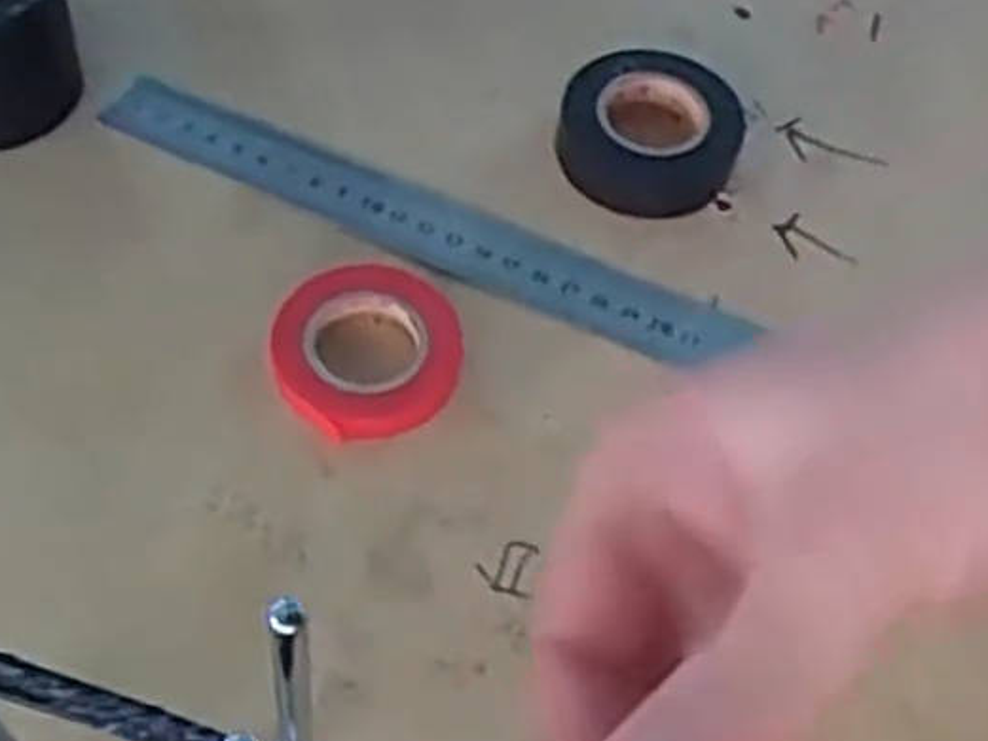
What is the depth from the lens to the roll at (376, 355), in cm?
40.4
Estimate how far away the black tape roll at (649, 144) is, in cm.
44.8
